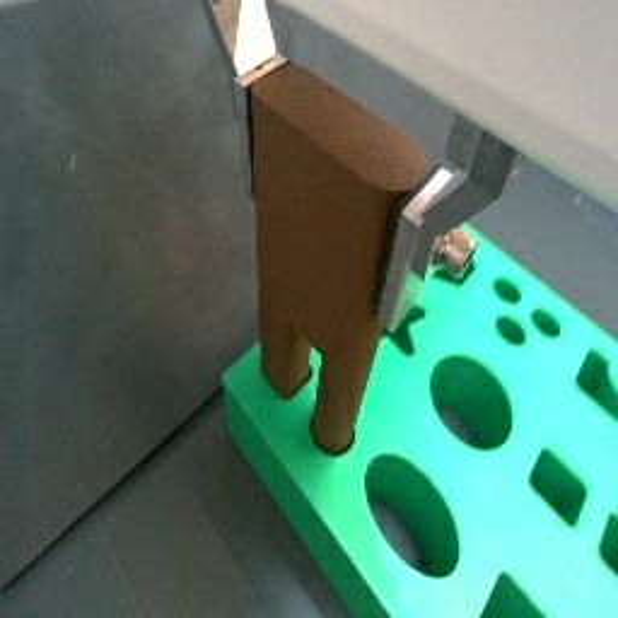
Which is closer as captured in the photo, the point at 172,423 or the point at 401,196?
the point at 401,196

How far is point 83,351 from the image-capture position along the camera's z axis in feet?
0.739

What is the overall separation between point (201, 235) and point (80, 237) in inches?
3.01

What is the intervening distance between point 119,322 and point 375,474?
17.4 cm

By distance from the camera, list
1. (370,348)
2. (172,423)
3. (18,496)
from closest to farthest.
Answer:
(370,348)
(18,496)
(172,423)

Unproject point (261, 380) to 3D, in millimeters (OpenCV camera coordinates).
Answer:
(-24, 32, 233)

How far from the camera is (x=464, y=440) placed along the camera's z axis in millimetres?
281

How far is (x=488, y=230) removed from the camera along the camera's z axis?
41.7cm

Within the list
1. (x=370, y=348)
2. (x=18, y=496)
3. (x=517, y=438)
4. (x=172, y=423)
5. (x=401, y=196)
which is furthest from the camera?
(x=172, y=423)

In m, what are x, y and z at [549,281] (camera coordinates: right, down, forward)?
(0.253, -0.023, 0.383)

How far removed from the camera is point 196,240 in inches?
10.58

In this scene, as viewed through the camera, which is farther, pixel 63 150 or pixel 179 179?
pixel 179 179

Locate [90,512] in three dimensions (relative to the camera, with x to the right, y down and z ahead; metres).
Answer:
(-0.132, 0.095, 0.234)

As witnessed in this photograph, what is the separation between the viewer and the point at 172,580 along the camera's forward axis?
0.219m

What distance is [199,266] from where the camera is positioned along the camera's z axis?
270 millimetres

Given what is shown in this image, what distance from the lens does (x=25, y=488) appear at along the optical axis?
0.688 feet

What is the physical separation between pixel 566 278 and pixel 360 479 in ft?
1.034

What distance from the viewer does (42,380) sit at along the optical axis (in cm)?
21.3

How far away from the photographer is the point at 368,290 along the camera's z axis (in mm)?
135

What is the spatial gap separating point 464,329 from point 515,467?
0.257 ft

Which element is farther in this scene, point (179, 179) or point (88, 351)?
point (179, 179)

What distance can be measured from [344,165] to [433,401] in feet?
0.664

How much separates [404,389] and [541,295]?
0.479 ft
